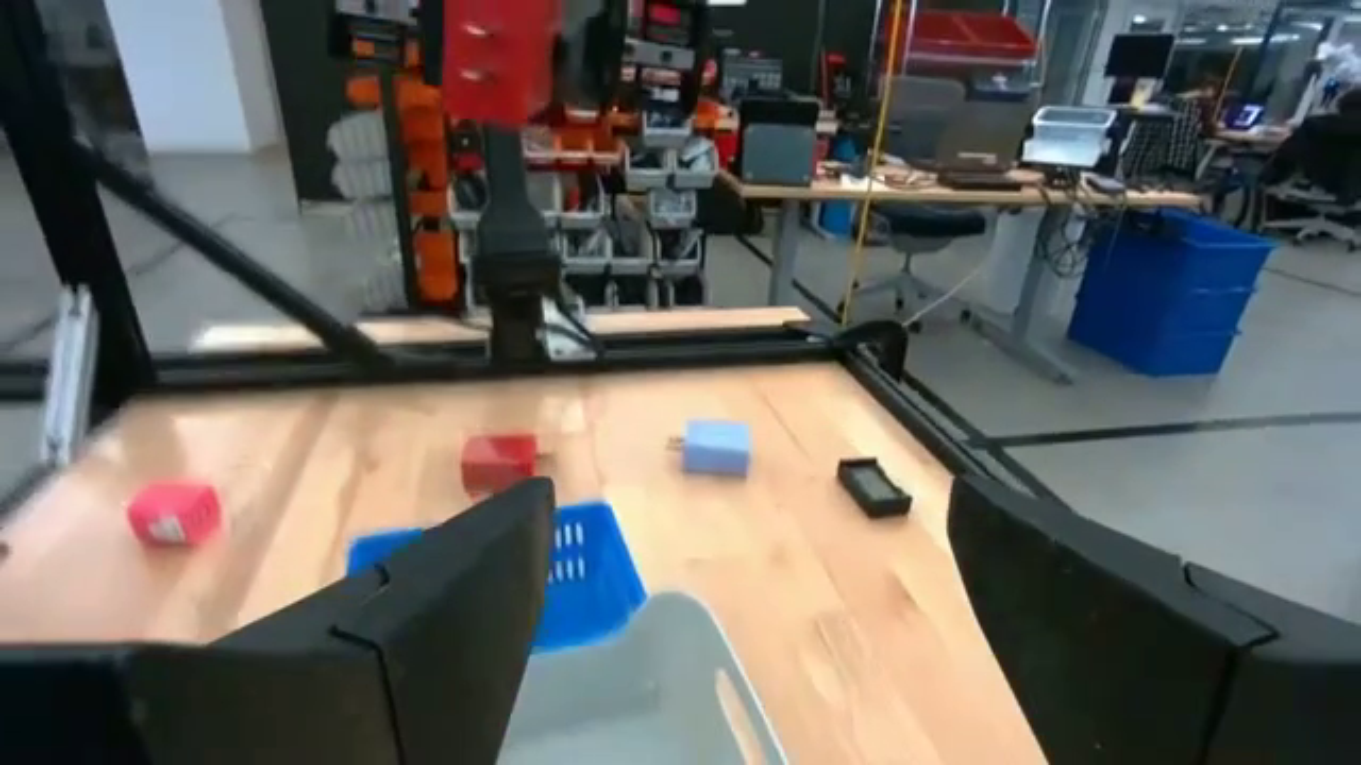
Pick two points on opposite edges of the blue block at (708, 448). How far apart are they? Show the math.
Physical size ≈ 5.3 cm
Opposite edges: (683, 448), (749, 448)
Size in pixels = 749 − 683 = 66 px
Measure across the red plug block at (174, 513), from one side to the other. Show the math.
Physical size ≈ 4.1 cm
Opposite edges: (174, 481), (174, 542)
Size in pixels = 542 − 481 = 61 px
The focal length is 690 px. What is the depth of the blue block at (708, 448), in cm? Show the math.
Depth = focal length × physical size ÷ size in pixels = 690 × 5.3 ÷ 66 = 55.4 cm
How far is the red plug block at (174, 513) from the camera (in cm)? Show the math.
Depth = focal length × physical size ÷ size in pixels = 690 × 4.1 ÷ 61 = 46.4 cm
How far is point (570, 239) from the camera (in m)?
2.166
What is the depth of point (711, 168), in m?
2.156
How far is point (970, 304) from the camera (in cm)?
337.6
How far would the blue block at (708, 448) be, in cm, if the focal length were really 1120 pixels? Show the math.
Depth = focal length × physical size ÷ size in pixels = 1120 × 5.3 ÷ 66 = 89.9 cm
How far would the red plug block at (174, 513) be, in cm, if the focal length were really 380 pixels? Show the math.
Depth = focal length × physical size ÷ size in pixels = 380 × 4.1 ÷ 61 = 25.5 cm
